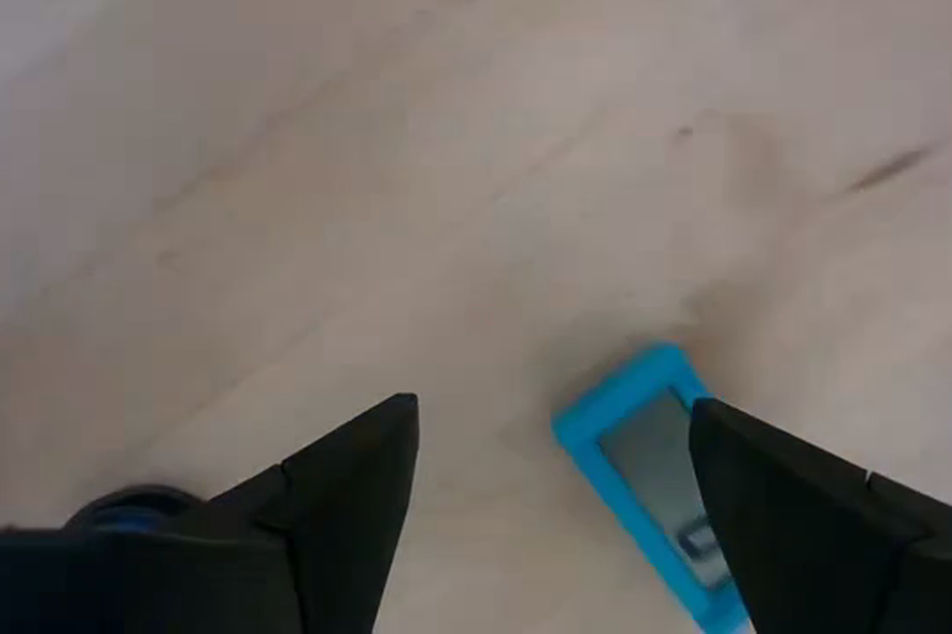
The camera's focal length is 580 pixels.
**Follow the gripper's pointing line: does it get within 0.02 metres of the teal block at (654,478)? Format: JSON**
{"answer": false}

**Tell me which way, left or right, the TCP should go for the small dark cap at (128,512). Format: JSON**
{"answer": "left"}

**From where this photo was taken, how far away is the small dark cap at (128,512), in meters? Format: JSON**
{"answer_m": 0.137}

